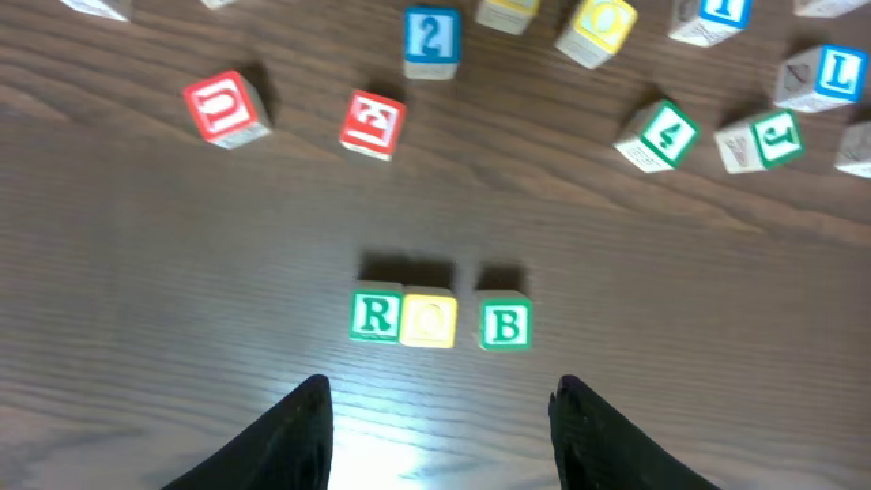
1. In a top-to-bottom list of what's in the photo, would the green block seen at (376, 301) be placed ahead of the red-lettered cube seen at (225, 104)?
no
2. Would a leftward swipe starting at the red-lettered cube seen at (225, 104), as seen by the camera, head toward the green block seen at (376, 301)?
no
3. Does the green block seen at (376, 301) sit sideways between the red-lettered cube seen at (225, 104) and the image's right edge?
yes
